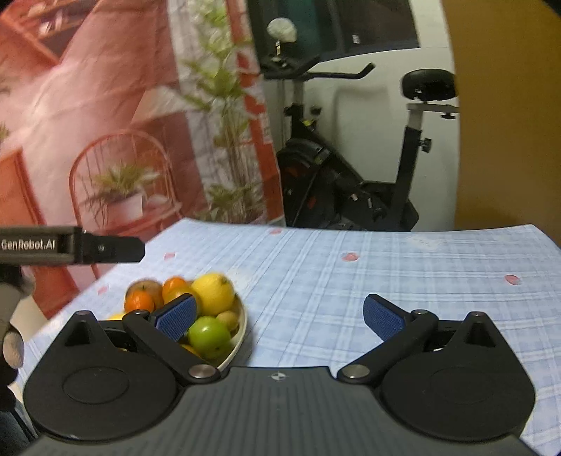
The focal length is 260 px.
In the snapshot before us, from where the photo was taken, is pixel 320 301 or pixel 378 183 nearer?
pixel 320 301

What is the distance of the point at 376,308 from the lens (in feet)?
0.35

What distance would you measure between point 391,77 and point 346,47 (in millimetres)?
405

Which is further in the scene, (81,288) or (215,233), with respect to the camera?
(81,288)

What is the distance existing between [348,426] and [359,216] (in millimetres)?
1149

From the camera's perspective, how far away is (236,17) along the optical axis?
0.88m

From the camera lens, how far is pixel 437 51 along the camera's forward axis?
0.75 metres

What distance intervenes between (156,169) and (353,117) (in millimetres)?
984

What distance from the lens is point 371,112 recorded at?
44.98 inches

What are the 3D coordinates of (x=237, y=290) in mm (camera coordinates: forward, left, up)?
(367, 57, -88)

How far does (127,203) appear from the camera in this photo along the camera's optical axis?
32.81 inches

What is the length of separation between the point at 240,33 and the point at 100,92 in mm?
656

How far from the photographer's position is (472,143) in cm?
40.1

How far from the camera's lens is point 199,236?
0.57 m

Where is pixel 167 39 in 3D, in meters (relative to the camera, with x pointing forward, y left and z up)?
(0.735, 0.425, 0.734)

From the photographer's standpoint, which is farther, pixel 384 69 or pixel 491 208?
pixel 384 69

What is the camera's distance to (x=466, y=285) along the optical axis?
277mm
